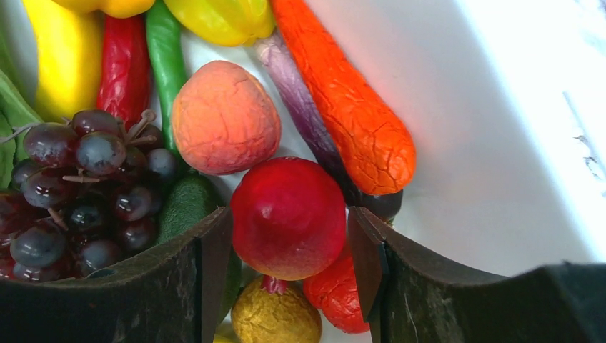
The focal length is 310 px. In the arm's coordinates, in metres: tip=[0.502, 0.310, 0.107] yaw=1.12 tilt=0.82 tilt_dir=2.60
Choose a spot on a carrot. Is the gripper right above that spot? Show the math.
Carrot: at (369, 132)
Going straight down, the gripper lands at: (290, 208)
Gap right in the image ≈ 0.042 m
Gap up in the image ≈ 0.038 m
Image right, in the arm's axes = (cos(yaw), sin(yaw)) = (cos(1.12), sin(1.12)) = (0.436, 0.900)
Image up, in the arm's axes = (-sin(yaw), cos(yaw)) = (-0.900, 0.436)
Move = gap right × image right + gap up × image up = 0.042 × (0.436, 0.900) + 0.038 × (-0.900, 0.436) = (-0.016, 0.054) m
Target = tip + move = (0.502, 0.310) + (-0.016, 0.054) = (0.486, 0.364) m
Length of the move = √((-0.016)² + 0.054²) = 0.056 m
Lined up (within 0.02 m)? 0.056 ≥ 0.02, so no
